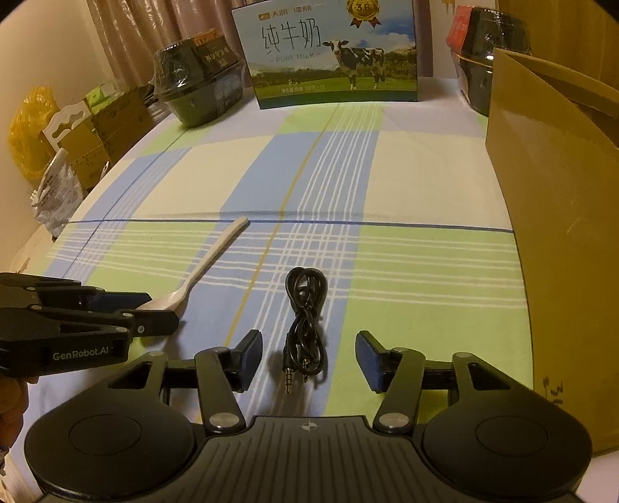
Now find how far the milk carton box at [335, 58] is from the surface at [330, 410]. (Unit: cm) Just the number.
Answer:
42.9
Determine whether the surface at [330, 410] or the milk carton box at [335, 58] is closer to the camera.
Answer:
surface at [330, 410]
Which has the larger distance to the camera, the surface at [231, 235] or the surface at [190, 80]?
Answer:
surface at [190, 80]
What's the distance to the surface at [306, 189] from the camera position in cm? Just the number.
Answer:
27.1
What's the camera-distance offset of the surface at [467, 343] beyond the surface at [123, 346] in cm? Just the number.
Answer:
2.7
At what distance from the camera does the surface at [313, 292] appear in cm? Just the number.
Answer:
19.1
